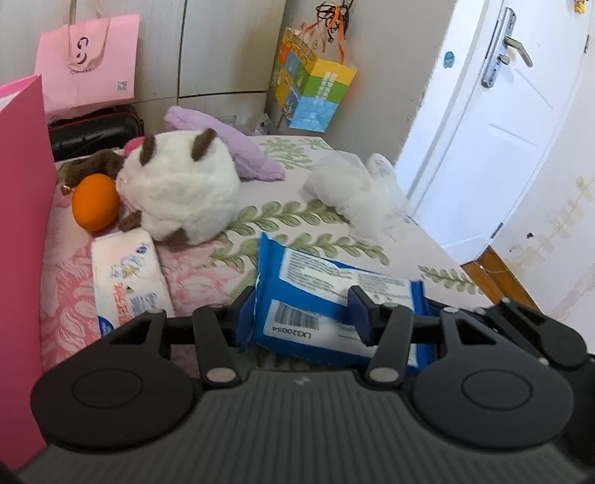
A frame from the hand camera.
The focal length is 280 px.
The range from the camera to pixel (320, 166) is 0.233 m.
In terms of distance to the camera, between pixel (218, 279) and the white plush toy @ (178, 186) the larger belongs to pixel (218, 279).
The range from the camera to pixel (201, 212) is 0.158 m.
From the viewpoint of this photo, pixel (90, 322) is 0.123 m away.
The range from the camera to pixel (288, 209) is 0.237 m.
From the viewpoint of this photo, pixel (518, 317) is 0.137 m away.
